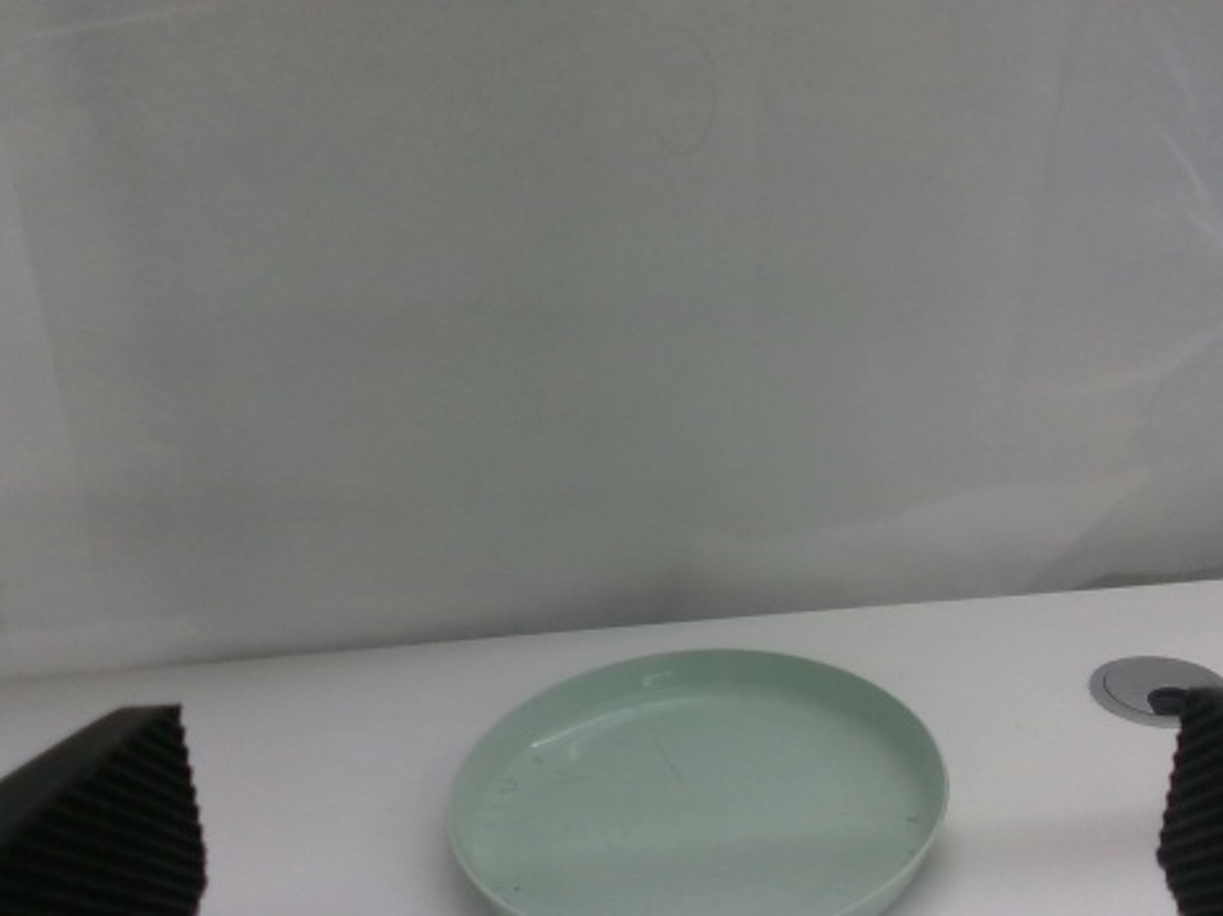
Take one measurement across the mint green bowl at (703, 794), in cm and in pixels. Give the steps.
Physical size ≈ 18.5 cm
Edges: (454, 793), (945, 793)
Apparent size = 945 - 454 = 491 px
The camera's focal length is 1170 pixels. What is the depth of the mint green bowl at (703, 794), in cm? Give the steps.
Distance from the camera = focal length * physical size / apparent size = 1170 * 18.5 / 491 = 44.1 cm
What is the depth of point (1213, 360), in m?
0.616
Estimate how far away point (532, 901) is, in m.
0.407
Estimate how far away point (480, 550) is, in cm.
61.2
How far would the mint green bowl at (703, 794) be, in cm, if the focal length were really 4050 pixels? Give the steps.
Distance from the camera = focal length * physical size / apparent size = 4050 * 18.5 / 491 = 152.6 cm
